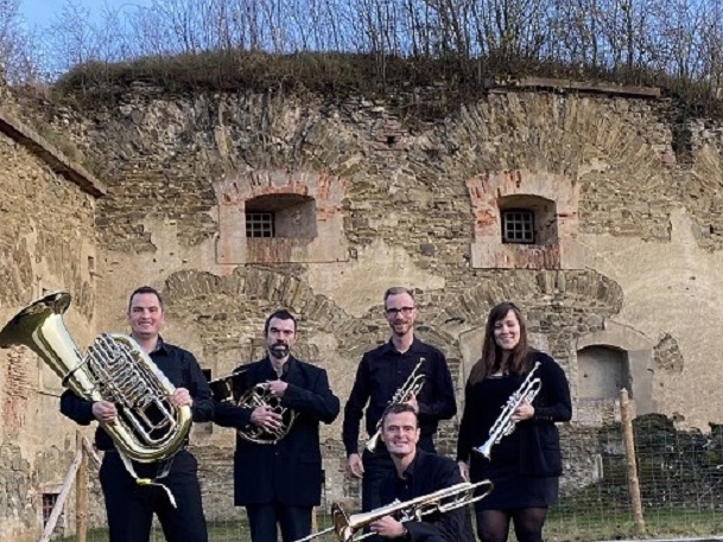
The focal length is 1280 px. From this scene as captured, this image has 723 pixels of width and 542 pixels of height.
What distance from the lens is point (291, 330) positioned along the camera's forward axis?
6144 mm

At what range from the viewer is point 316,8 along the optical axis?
2012cm

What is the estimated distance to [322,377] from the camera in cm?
628

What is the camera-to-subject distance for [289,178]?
58.0ft

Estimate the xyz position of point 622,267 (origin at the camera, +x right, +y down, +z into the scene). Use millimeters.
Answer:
(3624, -48, 18140)

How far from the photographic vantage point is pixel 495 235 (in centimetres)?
1790

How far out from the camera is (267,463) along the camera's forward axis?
6066 mm

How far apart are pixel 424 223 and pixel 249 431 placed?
11851mm

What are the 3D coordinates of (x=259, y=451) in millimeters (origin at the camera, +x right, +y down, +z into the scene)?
(-488, 862, 6087)

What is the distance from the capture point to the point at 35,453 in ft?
49.5

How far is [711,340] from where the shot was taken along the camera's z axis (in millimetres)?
18356

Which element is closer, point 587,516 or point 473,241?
point 587,516

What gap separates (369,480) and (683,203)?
1357cm

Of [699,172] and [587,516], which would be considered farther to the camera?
[699,172]

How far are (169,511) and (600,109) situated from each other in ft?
47.3

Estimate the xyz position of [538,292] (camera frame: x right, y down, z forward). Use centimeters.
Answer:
(242, 29, 1779)

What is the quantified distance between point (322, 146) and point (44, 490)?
20.0 ft

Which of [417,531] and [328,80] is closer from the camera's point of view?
[417,531]

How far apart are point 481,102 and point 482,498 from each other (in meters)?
13.1

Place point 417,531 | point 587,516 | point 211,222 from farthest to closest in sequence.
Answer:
point 211,222 > point 587,516 > point 417,531

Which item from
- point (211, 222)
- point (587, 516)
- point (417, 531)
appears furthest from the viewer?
point (211, 222)

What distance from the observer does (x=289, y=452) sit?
609cm

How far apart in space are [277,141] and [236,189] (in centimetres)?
90
